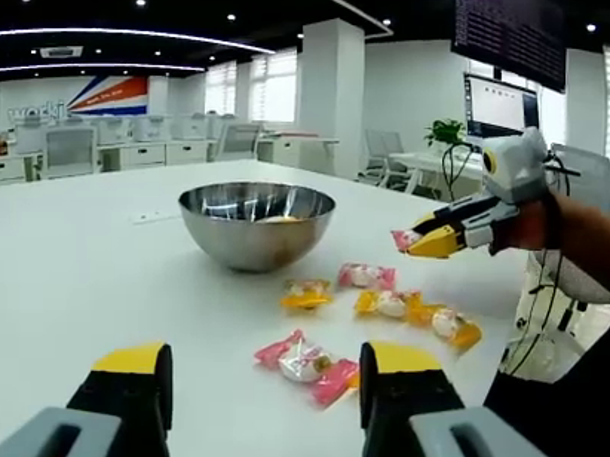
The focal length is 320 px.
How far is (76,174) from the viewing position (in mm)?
1827

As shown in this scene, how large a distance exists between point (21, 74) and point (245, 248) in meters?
8.050

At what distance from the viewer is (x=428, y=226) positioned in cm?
36.6

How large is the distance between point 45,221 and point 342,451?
62.4 cm

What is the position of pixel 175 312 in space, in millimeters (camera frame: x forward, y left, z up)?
(292, 128, -88)

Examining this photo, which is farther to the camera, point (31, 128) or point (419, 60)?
point (419, 60)

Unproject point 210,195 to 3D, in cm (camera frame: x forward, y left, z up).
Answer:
(43.1, 13.5, 4.7)

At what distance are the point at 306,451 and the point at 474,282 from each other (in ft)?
1.102

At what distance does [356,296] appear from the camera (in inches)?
14.03

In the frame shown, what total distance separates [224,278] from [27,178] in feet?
7.539

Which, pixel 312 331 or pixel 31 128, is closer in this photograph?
pixel 312 331

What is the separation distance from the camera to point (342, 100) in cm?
417.9

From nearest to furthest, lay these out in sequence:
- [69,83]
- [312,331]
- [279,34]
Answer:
[312,331] < [279,34] < [69,83]

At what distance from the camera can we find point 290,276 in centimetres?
39.2

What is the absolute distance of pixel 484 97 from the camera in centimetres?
86.6

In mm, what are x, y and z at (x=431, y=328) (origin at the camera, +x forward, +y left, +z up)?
(296, -132, -105)

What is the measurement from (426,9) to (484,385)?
4766 millimetres

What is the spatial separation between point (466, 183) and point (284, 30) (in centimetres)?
380.6

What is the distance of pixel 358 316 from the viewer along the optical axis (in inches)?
12.51

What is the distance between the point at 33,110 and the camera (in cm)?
475.1

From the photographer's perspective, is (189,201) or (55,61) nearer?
(189,201)

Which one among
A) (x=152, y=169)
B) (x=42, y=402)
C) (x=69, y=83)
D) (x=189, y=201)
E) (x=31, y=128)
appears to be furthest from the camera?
(x=69, y=83)

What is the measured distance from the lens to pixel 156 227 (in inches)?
19.88
